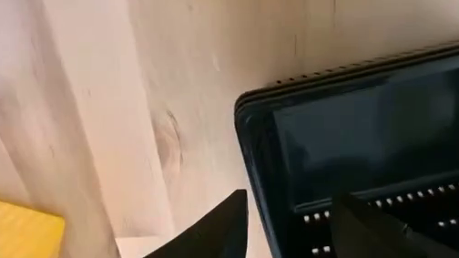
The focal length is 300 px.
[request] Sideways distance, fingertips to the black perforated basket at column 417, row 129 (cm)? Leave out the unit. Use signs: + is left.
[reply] -8.7
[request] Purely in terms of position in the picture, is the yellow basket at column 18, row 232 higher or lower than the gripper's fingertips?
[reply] Lower.
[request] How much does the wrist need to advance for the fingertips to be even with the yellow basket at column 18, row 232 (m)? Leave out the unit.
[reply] 0.058
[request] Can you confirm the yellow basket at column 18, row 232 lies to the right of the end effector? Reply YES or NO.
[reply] NO.
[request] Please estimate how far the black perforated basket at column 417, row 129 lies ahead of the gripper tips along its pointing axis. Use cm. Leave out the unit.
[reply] 8.6
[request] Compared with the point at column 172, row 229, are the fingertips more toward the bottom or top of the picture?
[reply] Top.
